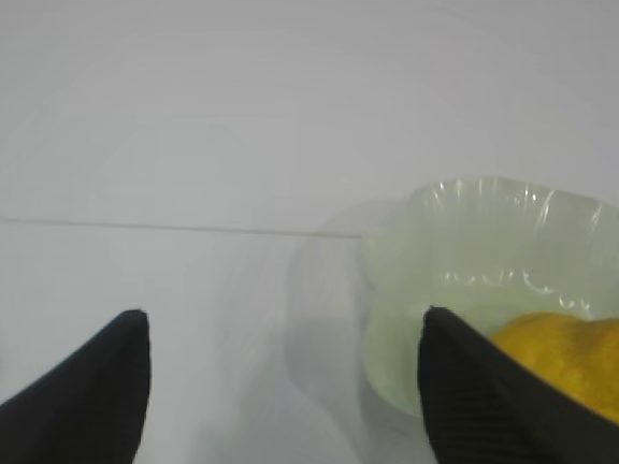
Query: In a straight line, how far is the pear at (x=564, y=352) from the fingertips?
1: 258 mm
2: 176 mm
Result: 2
